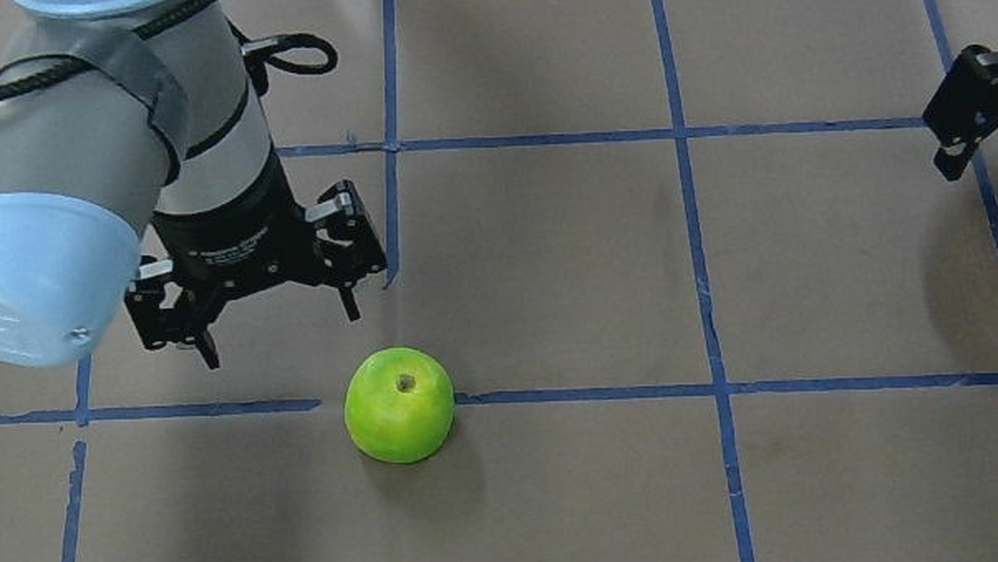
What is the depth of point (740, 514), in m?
0.832
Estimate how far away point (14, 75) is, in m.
0.438
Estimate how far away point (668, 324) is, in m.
0.901
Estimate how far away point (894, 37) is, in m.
0.997
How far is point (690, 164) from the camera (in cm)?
95.3
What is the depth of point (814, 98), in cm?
98.3
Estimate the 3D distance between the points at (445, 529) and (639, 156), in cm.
36.4
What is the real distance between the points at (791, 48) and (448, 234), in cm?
34.8
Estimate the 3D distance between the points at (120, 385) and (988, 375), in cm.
65.9
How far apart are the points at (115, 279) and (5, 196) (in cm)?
4.9
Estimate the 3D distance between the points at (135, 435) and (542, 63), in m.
0.477
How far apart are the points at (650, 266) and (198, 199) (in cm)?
48.0
